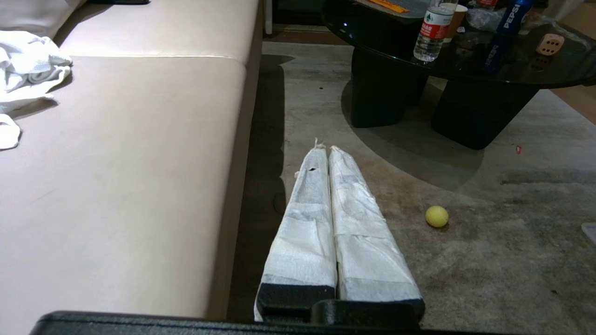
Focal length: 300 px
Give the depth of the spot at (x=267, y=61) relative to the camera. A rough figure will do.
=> Roughly 174 cm.
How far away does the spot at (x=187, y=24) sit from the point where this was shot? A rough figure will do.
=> Roughly 92 cm.
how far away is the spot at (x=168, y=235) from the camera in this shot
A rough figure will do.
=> Roughly 38 cm.
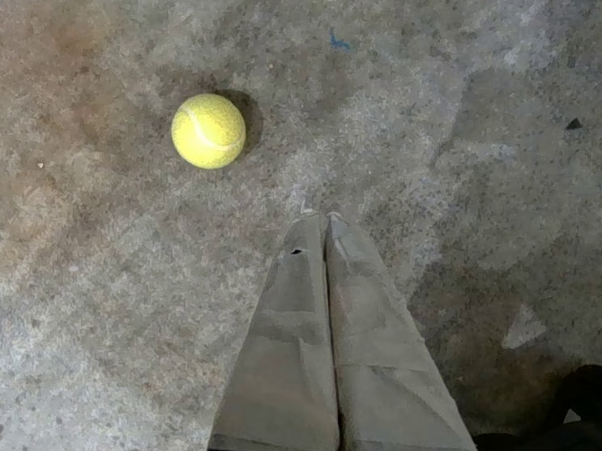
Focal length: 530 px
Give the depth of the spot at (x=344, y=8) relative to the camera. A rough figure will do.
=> Roughly 50 cm.
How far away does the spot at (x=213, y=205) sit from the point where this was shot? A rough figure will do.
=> Roughly 52 cm.
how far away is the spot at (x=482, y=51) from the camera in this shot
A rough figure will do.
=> Roughly 51 cm.
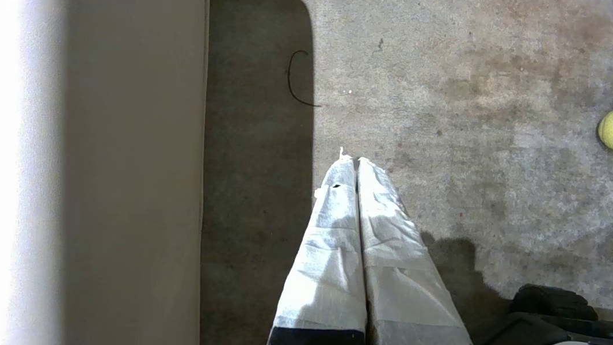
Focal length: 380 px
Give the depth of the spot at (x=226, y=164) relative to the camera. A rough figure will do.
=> Roughly 60 cm.
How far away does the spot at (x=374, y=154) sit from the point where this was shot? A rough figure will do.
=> Roughly 59 cm.
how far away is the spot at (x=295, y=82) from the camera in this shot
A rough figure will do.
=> Roughly 60 cm.
